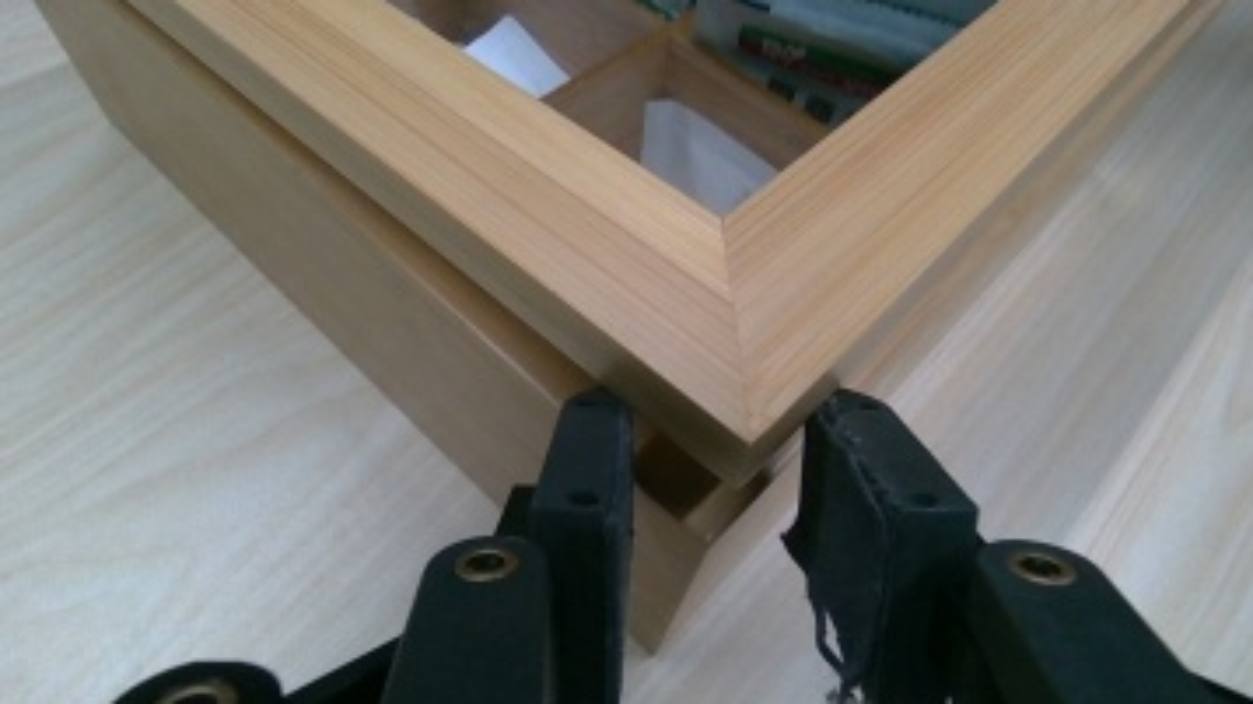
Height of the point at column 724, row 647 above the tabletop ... 0 mm
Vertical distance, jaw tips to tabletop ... 73 mm
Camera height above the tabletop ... 174 mm
